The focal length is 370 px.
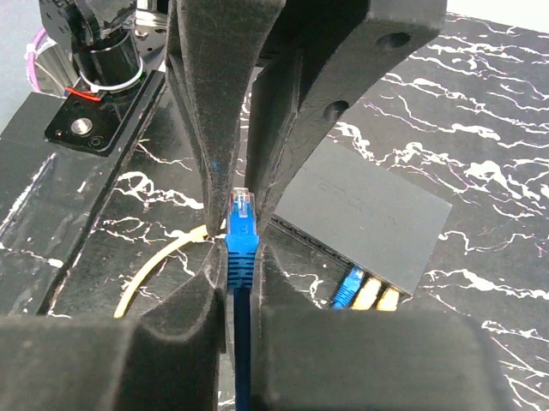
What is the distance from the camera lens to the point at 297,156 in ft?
0.452

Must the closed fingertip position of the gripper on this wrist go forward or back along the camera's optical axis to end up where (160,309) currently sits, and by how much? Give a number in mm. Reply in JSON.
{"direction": "back", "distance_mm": 67}

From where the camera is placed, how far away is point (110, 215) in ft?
1.094

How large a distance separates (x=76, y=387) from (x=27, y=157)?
0.401 meters

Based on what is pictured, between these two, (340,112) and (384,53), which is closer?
(384,53)

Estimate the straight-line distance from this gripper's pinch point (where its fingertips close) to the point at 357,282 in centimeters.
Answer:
18.1

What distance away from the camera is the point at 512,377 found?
11.69 inches

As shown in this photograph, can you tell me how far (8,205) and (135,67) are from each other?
18.4 cm

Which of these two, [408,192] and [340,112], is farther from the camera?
[408,192]

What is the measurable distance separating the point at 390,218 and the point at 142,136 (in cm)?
25.5

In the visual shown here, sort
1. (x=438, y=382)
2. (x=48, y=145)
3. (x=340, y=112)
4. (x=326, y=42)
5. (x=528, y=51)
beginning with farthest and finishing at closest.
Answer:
(x=528, y=51) → (x=48, y=145) → (x=340, y=112) → (x=326, y=42) → (x=438, y=382)

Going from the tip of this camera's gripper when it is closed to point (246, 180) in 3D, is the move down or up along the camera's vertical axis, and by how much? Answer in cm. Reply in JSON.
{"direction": "up", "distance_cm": 3.0}

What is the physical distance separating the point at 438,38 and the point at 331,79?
463mm

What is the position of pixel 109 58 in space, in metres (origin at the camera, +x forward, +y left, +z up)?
(0.352, 0.159, 0.141)

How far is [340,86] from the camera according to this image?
4.39 inches

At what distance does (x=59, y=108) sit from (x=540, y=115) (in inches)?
21.03

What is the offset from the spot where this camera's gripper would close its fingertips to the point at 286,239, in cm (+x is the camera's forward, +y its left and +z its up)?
(18.7, -2.2, -1.1)

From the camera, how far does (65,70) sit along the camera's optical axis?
423mm

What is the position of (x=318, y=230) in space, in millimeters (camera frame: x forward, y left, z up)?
(315, -37, -21)

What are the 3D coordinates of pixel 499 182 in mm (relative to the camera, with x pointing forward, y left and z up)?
(385, -231, 23)

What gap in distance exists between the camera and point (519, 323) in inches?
12.53

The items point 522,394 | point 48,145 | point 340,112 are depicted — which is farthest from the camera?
point 48,145

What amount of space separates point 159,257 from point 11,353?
11.27 inches

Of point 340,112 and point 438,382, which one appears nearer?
point 438,382

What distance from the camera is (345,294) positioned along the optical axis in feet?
0.986

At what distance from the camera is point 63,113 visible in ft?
1.237

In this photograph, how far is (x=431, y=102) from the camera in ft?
1.414
